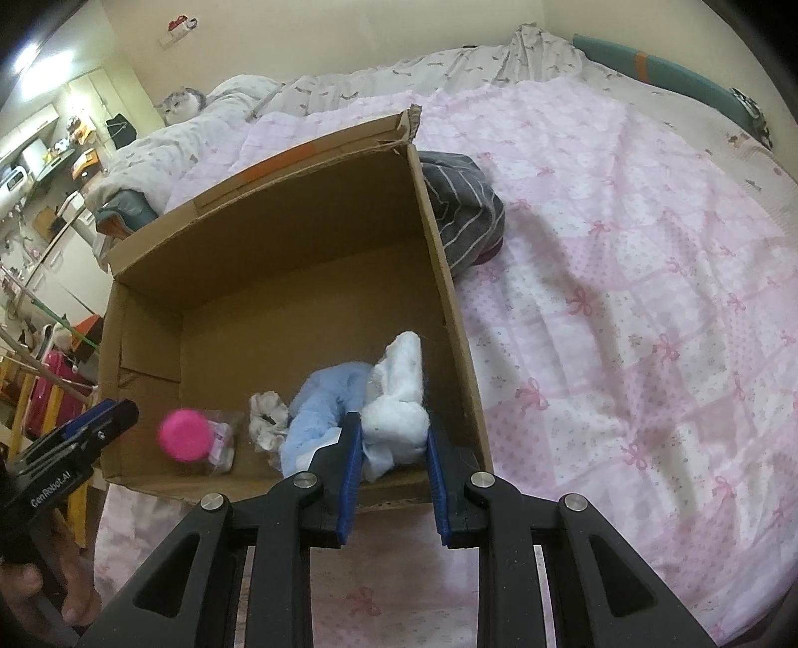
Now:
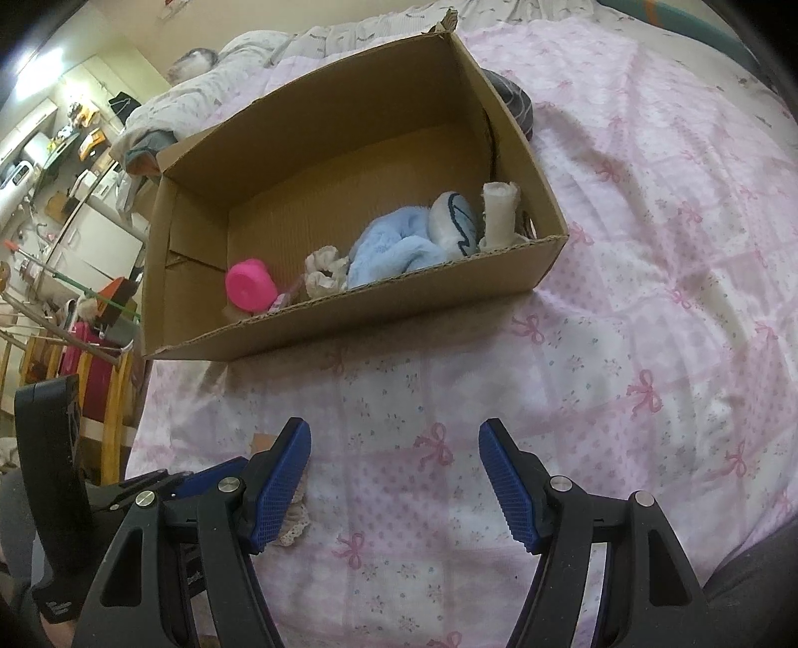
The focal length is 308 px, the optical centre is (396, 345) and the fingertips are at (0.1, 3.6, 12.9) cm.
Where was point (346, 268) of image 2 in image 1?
[286, 424]
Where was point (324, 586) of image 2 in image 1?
out of view
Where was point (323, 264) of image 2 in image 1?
[265, 410]
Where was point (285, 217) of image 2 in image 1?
[234, 337]
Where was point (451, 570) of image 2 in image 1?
out of view
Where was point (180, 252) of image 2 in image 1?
[132, 369]
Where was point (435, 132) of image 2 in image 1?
[391, 253]
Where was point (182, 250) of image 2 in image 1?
[134, 366]
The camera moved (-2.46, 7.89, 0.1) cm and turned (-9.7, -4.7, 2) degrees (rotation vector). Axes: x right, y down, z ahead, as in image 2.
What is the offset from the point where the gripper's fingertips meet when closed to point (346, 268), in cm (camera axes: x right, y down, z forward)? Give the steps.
Same point in image 1: (286, 424)
Lens distortion: too large to triangulate
Depth ≈ 21.9 cm
Right of the camera ≈ -3.7 cm
Down from the camera ≈ -5.7 cm
Offset = (right, down, depth) - fingertips = (-3.7, -5.7, 21.9) - (0.1, 3.6, 12.9) = (-3.8, -9.3, 9.0) cm
Would the fingertips close on that exact spot? no
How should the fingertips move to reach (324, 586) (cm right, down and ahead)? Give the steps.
Same point in image 1: out of view, so can't triangulate
Depth ≈ 14.8 cm
Right of the camera ≈ -4.6 cm
Down from the camera ≈ 15.5 cm
Offset = (right, down, depth) - fingertips = (-4.6, 15.5, 14.8) - (0.1, 3.6, 12.9) = (-4.7, 11.9, 1.9) cm
Would the fingertips close on that exact spot? no
